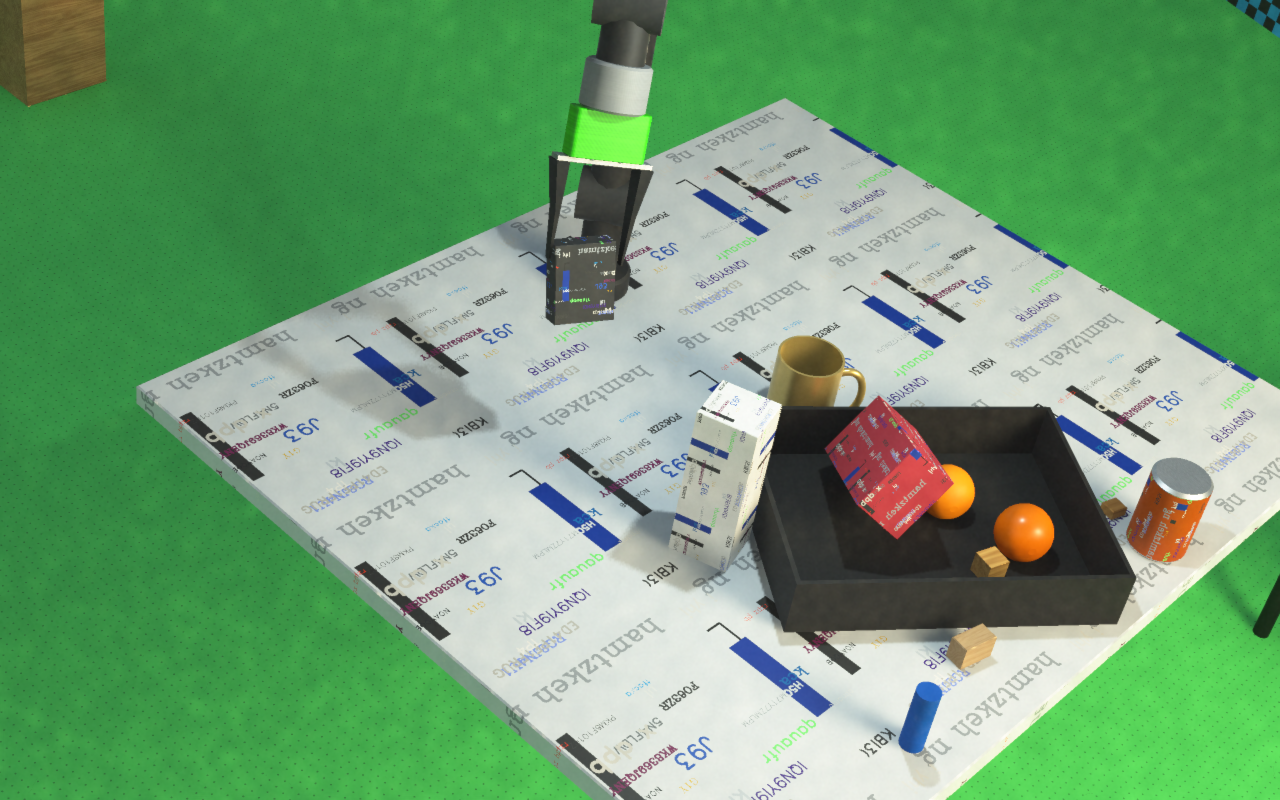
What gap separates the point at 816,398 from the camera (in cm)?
235.3

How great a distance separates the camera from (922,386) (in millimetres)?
2538

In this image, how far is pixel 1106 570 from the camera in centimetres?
225.4

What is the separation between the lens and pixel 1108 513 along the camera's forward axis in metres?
2.382

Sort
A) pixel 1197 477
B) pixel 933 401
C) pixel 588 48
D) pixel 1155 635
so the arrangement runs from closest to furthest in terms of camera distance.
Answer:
pixel 1197 477, pixel 933 401, pixel 1155 635, pixel 588 48

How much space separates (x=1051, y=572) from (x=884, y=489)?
253 mm

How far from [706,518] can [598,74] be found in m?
0.505

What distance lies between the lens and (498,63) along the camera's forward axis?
4.374m

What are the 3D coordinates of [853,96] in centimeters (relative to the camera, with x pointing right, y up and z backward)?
(49.3, 70.0, -449.2)

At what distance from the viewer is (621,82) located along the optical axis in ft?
6.846

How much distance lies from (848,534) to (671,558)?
0.729ft

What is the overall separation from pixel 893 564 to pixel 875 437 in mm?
149

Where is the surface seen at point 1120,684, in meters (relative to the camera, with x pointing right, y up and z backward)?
(0.773, -0.458, -3.132)

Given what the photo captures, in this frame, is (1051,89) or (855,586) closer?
(855,586)

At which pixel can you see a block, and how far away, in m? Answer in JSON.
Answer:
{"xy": [1113, 508], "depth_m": 2.379}

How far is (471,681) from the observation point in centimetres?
204.4

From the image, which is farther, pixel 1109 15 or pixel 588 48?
pixel 1109 15

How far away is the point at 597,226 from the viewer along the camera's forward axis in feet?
8.256
